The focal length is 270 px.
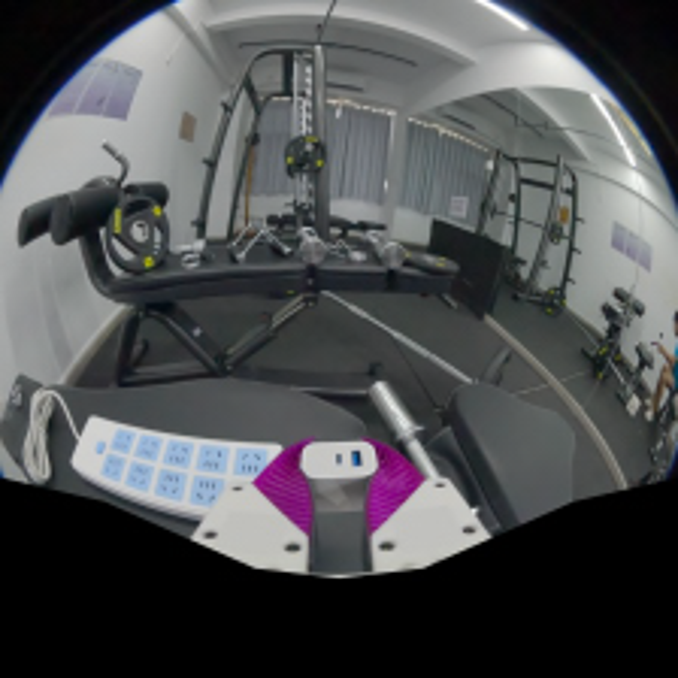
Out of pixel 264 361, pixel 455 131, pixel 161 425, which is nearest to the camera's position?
pixel 161 425

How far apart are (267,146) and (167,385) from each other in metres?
4.183

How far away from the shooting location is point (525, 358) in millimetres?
1613

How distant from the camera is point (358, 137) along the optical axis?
3.316m

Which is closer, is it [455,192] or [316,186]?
[316,186]

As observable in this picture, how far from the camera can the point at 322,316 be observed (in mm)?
1766

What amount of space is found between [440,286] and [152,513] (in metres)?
0.879

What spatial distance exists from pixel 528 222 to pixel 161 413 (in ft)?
13.836

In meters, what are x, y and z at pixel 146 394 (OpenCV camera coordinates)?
(-0.295, 0.088, 0.318)

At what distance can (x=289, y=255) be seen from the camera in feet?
2.475

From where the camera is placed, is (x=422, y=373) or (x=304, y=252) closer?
(x=304, y=252)

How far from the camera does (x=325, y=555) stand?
0.194 m

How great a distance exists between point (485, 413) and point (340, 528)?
0.309 m

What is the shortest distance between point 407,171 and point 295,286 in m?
4.223

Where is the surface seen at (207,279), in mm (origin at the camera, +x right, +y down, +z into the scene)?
(-352, -154, 633)

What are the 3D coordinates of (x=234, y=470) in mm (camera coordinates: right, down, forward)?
(-109, 139, 236)

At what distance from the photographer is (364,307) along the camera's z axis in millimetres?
1982

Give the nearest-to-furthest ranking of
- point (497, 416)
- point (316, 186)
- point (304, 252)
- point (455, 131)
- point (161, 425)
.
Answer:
point (161, 425)
point (497, 416)
point (304, 252)
point (316, 186)
point (455, 131)

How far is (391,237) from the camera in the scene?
14.293ft

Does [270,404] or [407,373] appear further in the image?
[407,373]

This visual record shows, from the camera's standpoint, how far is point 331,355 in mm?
1395

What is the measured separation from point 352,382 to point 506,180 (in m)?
4.697

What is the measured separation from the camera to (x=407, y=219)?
4205 millimetres
